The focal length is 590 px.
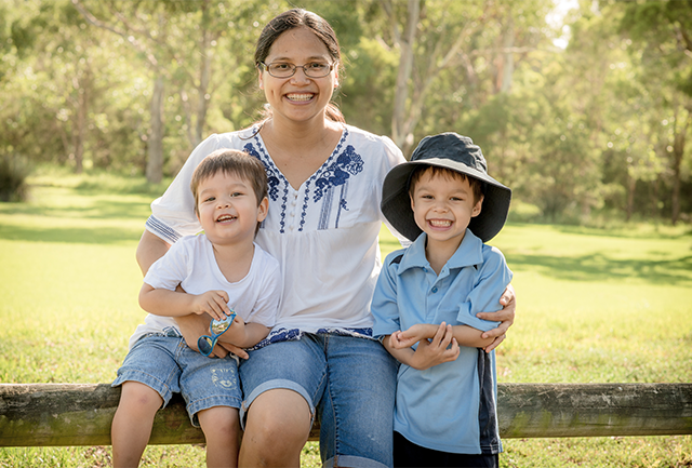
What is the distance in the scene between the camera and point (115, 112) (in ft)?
122

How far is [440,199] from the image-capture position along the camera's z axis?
2.32 metres

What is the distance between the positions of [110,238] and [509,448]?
10294 mm

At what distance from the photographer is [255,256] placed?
8.13 ft

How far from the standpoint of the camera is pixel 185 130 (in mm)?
29266

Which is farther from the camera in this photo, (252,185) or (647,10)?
(647,10)

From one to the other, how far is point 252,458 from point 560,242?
14.5 meters

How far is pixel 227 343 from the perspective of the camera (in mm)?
2311

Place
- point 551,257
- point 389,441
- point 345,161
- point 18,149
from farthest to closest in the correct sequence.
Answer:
point 18,149 > point 551,257 > point 345,161 > point 389,441

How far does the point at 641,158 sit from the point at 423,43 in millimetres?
9635

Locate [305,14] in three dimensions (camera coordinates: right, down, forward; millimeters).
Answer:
(-178, -964, 2600)

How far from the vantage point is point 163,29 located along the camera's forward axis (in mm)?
18484

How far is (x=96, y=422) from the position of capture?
2.22 metres

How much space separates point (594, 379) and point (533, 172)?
20620 millimetres

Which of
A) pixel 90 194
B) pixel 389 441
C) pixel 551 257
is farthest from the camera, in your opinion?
pixel 90 194

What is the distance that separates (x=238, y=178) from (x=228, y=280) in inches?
16.5

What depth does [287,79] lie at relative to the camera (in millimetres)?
2586

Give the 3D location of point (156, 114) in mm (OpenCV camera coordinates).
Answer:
(-8506, -5380, 26531)

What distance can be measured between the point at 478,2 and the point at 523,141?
10289 mm

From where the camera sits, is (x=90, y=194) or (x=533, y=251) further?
(x=90, y=194)

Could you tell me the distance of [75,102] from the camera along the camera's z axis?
115 ft

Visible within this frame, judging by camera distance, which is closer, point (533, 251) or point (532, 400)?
point (532, 400)

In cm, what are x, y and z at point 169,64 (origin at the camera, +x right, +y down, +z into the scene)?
(-522, -501, 1747)
